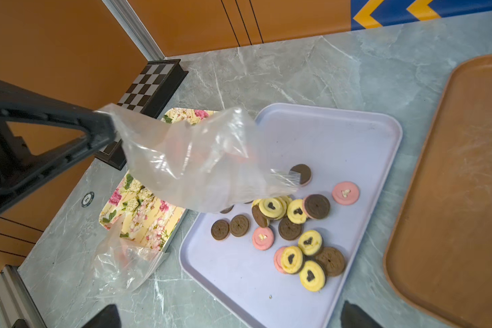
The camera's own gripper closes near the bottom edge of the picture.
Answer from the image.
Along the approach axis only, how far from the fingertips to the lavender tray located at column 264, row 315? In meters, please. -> Around 0.117 m
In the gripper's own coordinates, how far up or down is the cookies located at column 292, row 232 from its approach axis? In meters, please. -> Down: 0.091 m
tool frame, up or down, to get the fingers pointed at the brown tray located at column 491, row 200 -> Down
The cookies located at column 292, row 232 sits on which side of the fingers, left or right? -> Right
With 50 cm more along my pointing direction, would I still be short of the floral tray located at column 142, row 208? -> No
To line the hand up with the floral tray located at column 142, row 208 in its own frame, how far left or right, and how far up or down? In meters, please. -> Left: 0.181 m / down: 0.149 m
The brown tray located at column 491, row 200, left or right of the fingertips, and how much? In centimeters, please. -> Right: 26.0 cm
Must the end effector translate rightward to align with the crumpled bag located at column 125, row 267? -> No
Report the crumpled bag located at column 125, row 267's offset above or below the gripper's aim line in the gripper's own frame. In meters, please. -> Down: 0.161 m
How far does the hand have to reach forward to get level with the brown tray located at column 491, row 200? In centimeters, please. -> Around 13.7 cm
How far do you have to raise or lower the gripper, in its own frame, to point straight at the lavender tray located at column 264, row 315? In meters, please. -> Down: 0.162 m
